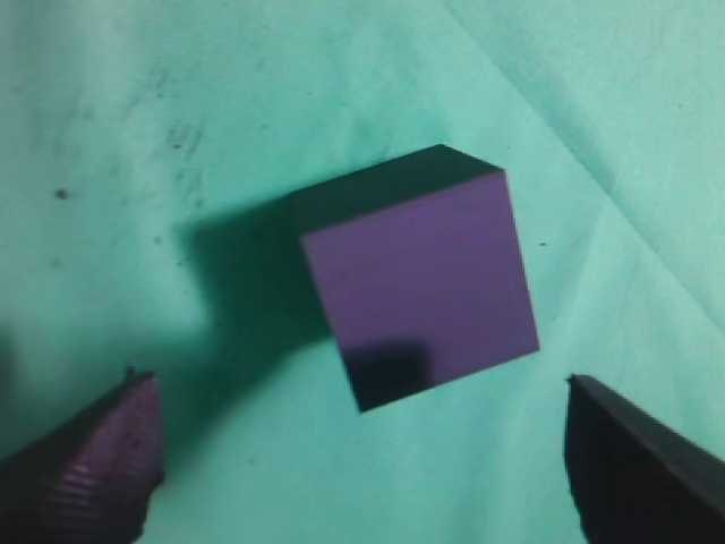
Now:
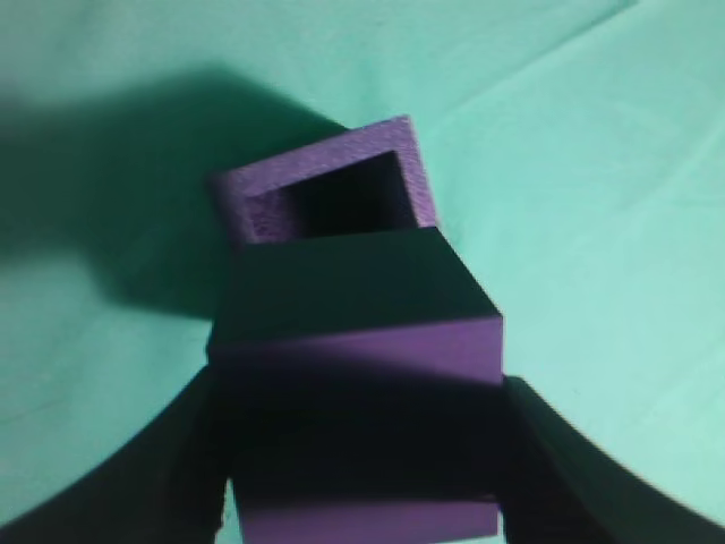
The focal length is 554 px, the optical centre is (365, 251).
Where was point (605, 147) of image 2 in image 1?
out of view
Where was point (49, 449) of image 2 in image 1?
out of view
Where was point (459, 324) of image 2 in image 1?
moved
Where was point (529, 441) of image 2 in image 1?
on the gripper
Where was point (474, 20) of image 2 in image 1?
out of view
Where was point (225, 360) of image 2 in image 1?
on the gripper
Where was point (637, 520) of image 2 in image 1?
on the gripper
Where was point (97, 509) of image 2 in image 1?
on the gripper
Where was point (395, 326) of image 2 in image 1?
moved
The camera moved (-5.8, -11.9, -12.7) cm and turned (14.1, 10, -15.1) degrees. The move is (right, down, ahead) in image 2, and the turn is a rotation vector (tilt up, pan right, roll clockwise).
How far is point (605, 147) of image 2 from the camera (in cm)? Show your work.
In image 1: out of view, so can't triangulate
Depth by eye ≈ 34.3 cm
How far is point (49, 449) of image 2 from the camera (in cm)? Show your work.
In image 1: out of view, so can't triangulate
Depth by eye ≈ 26.6 cm
